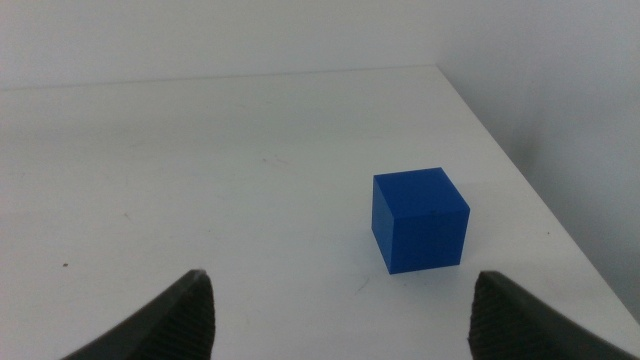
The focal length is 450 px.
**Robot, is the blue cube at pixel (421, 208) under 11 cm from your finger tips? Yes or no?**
no

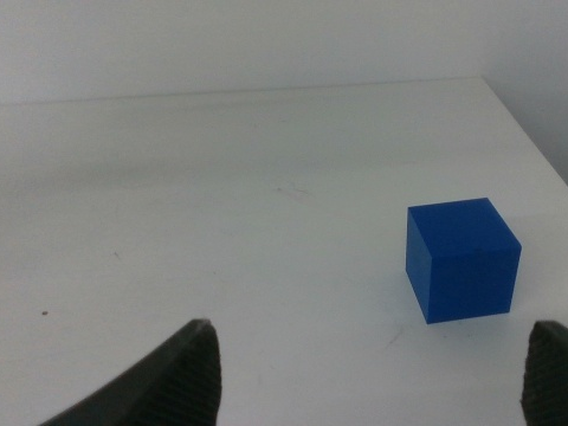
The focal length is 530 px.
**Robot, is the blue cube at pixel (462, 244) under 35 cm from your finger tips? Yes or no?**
yes

